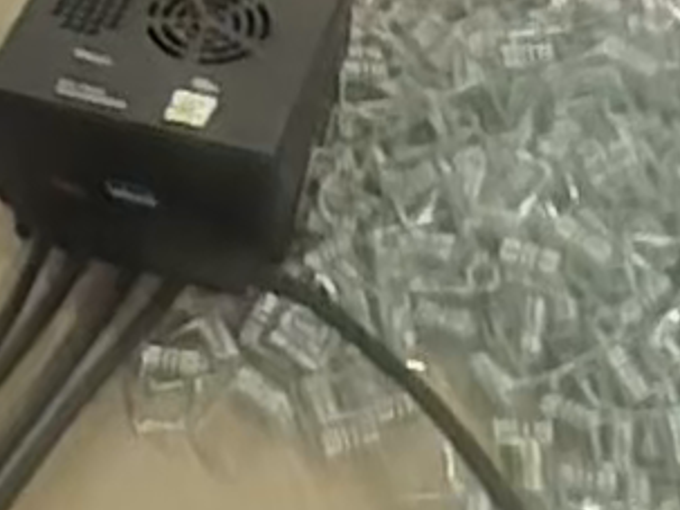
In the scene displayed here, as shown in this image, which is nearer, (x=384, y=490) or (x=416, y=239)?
(x=384, y=490)

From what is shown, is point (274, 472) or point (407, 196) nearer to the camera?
point (274, 472)

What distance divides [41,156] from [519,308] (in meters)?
0.117

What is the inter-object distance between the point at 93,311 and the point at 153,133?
0.049 meters

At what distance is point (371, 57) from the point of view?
0.454 meters

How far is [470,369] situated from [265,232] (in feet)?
0.186

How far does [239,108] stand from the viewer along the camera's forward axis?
15.16 inches

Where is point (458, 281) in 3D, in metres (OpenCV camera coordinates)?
(0.028, 0.006, 0.397)

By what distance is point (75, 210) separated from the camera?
396 millimetres

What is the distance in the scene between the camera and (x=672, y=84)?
414mm

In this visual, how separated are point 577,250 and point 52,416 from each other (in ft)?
0.416

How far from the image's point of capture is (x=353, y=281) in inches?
15.65

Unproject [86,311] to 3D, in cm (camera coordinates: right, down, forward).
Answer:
(-6.1, 1.3, 39.5)

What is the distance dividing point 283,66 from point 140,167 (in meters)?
0.042

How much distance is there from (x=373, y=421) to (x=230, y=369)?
3.5 cm

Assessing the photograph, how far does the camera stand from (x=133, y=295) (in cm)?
39.5

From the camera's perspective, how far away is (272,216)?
0.387m

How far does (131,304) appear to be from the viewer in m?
0.393

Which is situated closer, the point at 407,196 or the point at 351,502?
the point at 351,502

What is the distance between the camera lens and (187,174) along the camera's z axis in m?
0.382

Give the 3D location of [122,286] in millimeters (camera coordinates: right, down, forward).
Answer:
(-53, 8, 402)
